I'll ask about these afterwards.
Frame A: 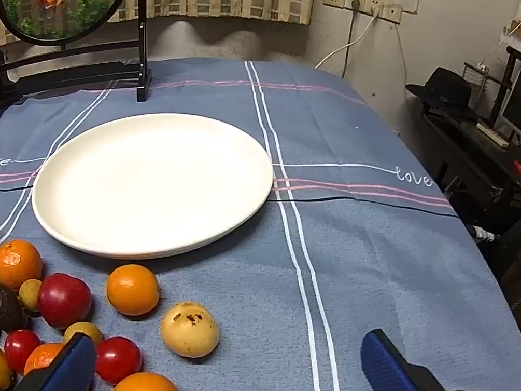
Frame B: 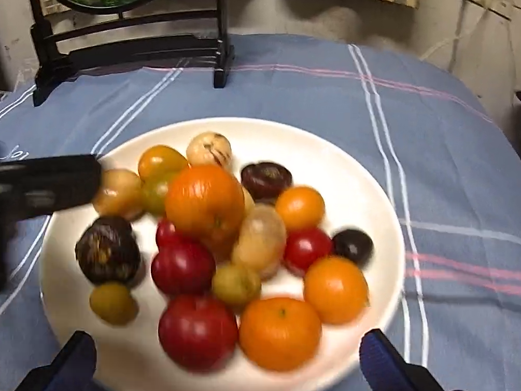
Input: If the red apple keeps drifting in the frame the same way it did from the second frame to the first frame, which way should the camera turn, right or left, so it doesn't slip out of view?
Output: Left.
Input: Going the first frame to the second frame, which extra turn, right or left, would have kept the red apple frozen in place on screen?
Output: Right.
